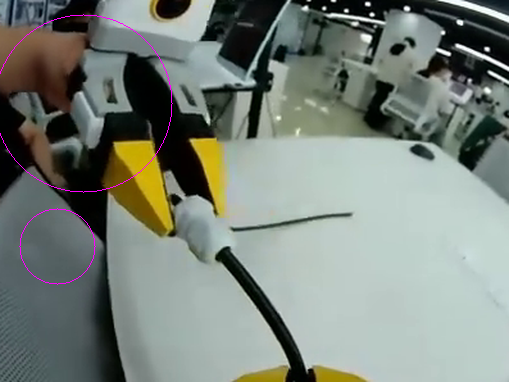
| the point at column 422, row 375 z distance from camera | 224 mm. |
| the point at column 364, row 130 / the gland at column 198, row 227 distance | 3475 mm. |
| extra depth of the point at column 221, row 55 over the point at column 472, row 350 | 535 mm. |
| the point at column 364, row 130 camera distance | 3192 mm. |
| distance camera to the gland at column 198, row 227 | 114 mm. |
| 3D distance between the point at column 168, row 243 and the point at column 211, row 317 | 134 mm. |
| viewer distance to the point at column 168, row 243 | 371 mm. |
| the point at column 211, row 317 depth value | 282 mm. |
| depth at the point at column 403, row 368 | 234 mm. |
